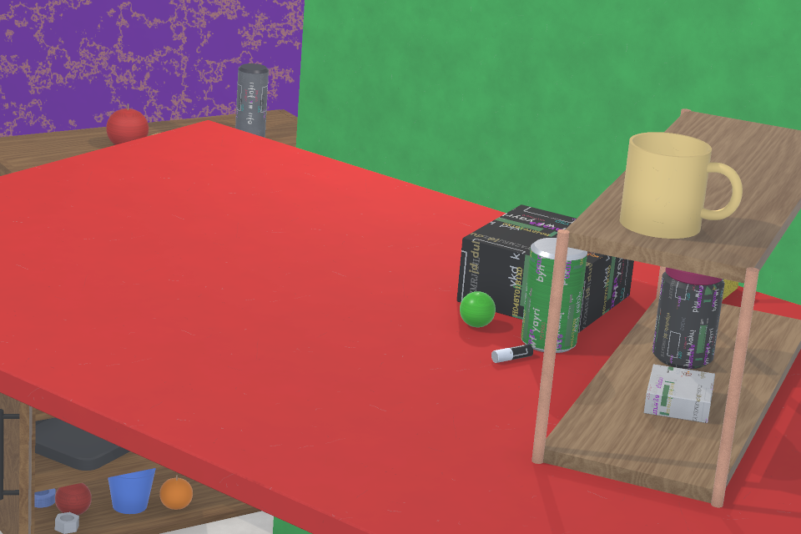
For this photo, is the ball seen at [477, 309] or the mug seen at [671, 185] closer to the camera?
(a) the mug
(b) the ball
a
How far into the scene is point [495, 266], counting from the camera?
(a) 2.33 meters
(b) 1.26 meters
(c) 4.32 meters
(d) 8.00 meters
a
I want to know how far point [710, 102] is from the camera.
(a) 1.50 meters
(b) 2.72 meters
b
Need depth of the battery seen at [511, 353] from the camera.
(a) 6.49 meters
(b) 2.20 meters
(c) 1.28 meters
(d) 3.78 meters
b
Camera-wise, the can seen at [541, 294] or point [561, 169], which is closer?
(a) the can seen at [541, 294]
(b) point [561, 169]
a
